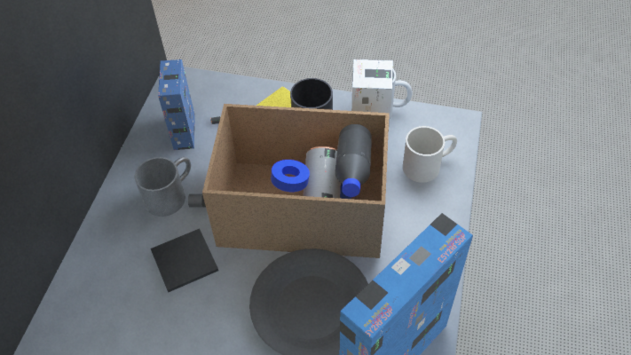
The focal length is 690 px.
Input: What's the front-to-back distance from the box near (x=402, y=307) to the spot at (x=250, y=10), relative to the camera?
Output: How much farther the spot at (x=250, y=10) is than the box near (x=402, y=307) from the camera: 1.82 meters.
Input: What is the distance between the camera and the spot at (x=605, y=340)?
Output: From the look of it, the spot at (x=605, y=340) is 1.84 meters from the camera.
Input: Report the point-to-point distance between the spot at (x=286, y=316) and the box near (x=402, y=307).
Output: The vector from the spot at (x=286, y=316) to the box near (x=402, y=307) has a length of 0.35 meters.
